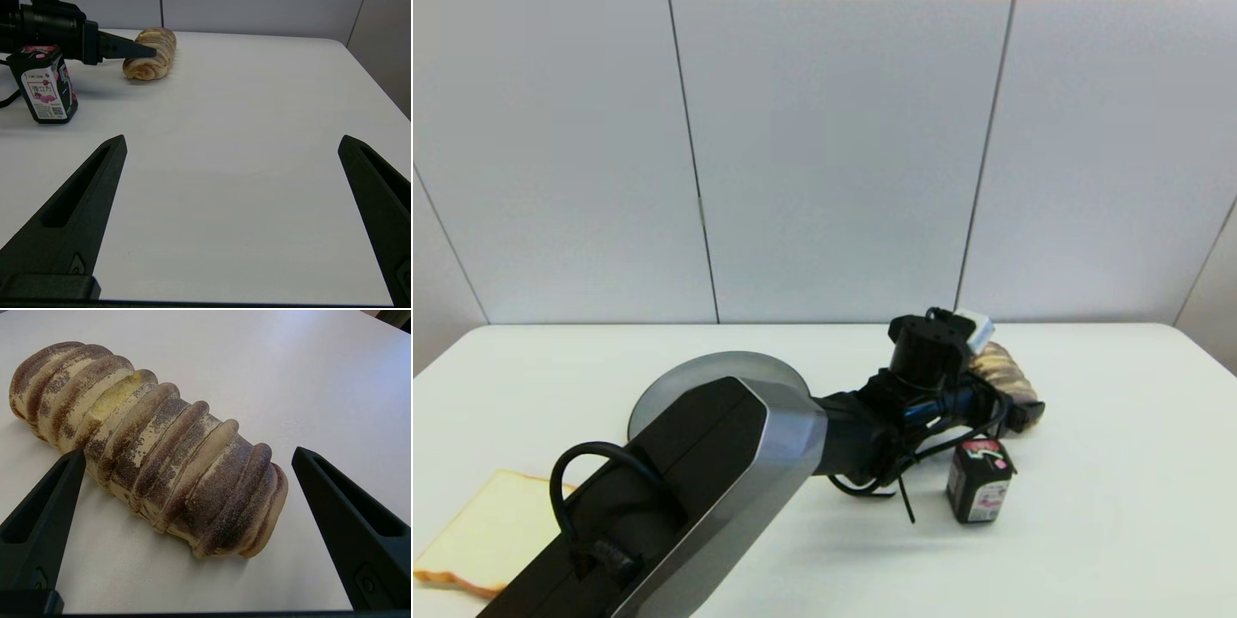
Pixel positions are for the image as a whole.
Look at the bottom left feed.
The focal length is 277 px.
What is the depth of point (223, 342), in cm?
24.9
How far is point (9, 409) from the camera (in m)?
0.170
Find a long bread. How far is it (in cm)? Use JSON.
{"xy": [150, 446], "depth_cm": 12.2}
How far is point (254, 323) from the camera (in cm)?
27.8
